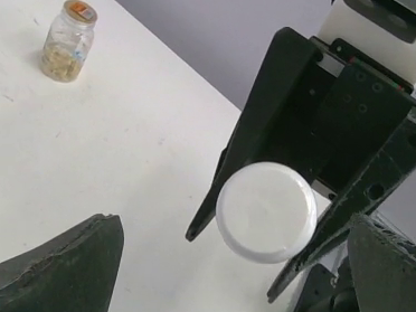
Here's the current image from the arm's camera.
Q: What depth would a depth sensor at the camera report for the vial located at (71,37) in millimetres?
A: 513
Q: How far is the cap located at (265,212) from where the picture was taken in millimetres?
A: 194
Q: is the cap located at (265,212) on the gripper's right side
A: Yep.
